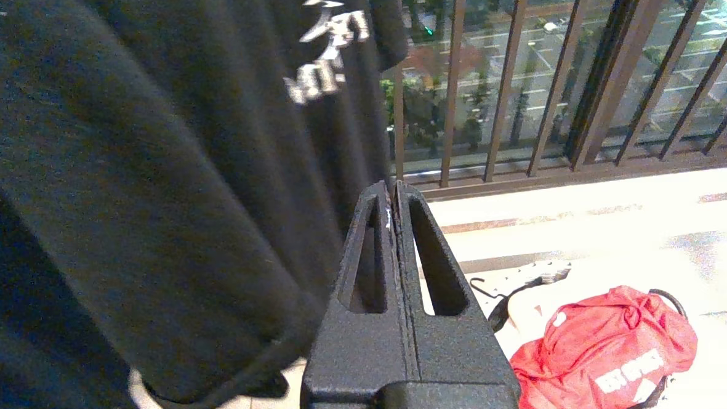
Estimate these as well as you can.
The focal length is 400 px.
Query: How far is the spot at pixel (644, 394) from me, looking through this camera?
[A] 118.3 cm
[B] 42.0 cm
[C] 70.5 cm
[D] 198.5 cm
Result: C
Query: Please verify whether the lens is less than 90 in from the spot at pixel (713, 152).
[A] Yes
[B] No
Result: A
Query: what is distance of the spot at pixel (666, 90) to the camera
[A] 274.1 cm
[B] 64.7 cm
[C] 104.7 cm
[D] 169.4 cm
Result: C
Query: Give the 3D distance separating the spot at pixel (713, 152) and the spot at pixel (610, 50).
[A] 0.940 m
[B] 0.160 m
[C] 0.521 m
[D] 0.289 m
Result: C
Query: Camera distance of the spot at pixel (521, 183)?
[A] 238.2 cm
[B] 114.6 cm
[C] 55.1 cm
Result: B
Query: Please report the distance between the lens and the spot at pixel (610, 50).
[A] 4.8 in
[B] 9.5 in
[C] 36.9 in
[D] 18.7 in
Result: C
